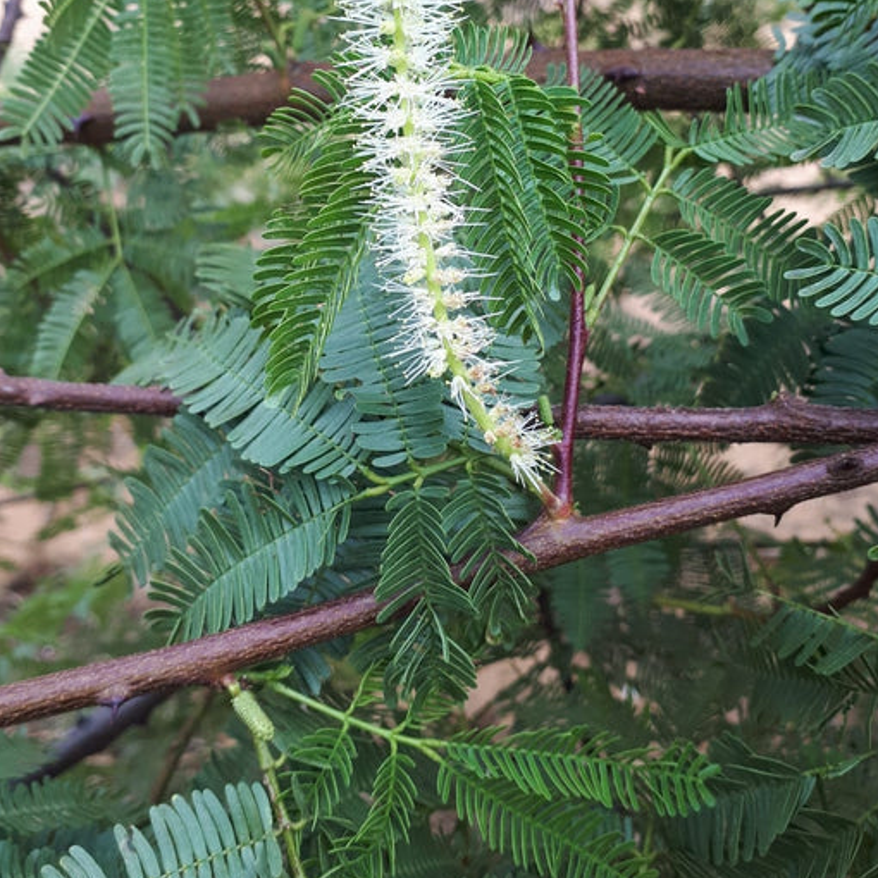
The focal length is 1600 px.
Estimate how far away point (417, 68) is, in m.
0.187
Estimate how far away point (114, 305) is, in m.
0.349
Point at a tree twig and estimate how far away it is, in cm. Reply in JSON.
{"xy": [577, 272], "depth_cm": 21.3}
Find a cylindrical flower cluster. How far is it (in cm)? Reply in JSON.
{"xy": [422, 102], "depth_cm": 18.9}
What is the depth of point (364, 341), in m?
0.216
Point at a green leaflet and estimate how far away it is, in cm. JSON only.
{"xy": [586, 770], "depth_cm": 20.9}
